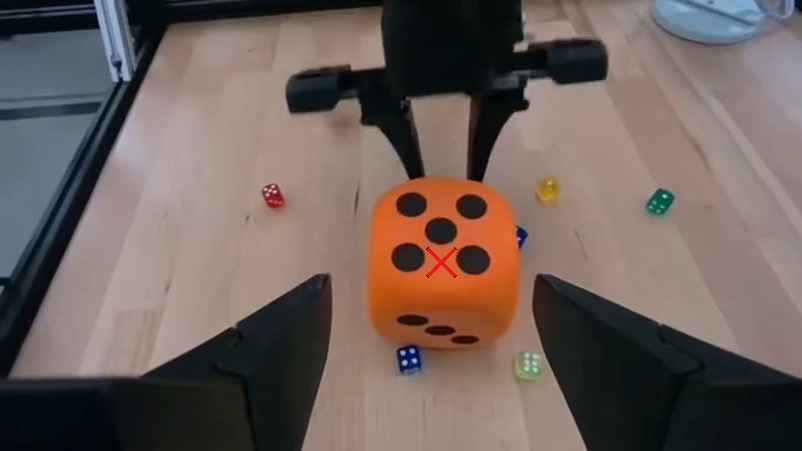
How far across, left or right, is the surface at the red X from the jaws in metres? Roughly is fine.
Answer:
0.01 m right
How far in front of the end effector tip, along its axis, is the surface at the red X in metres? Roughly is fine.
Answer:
0.08 m
